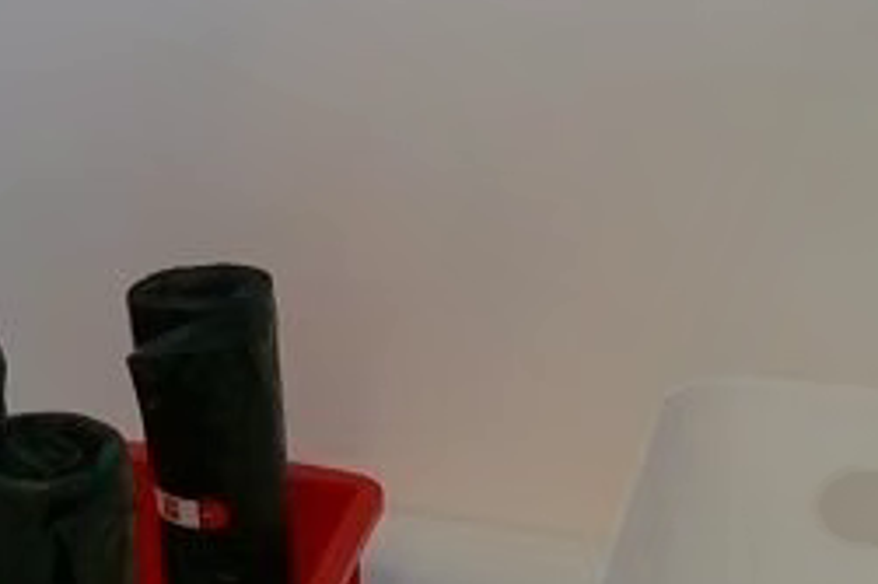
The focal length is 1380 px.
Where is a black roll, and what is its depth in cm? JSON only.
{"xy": [204, 323], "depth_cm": 42.7}
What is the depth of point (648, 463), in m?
0.432
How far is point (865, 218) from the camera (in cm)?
51.7
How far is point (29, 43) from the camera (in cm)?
59.1
